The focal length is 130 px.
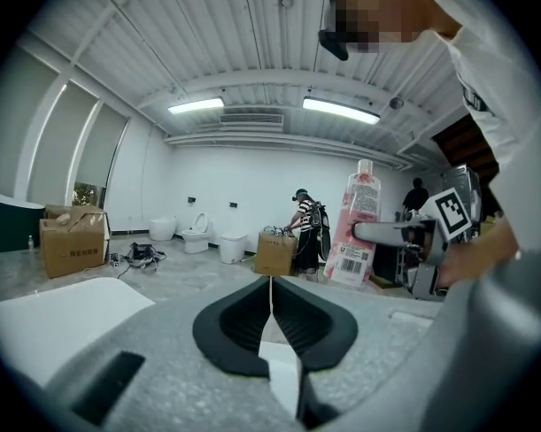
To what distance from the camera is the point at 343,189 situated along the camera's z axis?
283.1cm

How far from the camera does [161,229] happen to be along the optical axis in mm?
2637

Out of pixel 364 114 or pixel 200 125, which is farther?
pixel 200 125

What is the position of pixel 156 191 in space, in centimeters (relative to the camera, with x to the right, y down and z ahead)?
(-320.0, -66.4, 303.5)

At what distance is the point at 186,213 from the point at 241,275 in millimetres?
2395

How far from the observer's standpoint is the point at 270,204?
2.98 m

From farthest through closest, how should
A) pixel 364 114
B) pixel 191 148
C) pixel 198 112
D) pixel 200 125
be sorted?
pixel 191 148, pixel 200 125, pixel 198 112, pixel 364 114

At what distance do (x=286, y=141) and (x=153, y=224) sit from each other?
355.5cm

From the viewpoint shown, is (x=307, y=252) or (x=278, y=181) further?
(x=278, y=181)

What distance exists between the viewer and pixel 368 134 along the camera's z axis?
2208 mm

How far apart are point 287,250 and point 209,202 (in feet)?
7.41

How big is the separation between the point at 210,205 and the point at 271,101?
2.65m

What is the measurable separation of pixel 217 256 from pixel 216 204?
1.25 metres

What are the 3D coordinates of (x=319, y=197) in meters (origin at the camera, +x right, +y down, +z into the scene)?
(1.093, -0.405, 2.879)

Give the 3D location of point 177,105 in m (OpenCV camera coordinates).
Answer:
(-1.706, -2.010, 1.704)

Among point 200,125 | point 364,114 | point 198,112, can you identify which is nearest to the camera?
point 364,114

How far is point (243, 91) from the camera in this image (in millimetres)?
1771

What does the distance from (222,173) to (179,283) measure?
2.60 metres

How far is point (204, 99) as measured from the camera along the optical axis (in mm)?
1645

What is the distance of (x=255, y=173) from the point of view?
303.0 cm

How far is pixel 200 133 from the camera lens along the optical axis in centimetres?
272.2

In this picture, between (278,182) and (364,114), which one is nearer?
(364,114)

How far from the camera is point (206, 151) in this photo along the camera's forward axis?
318.6 cm
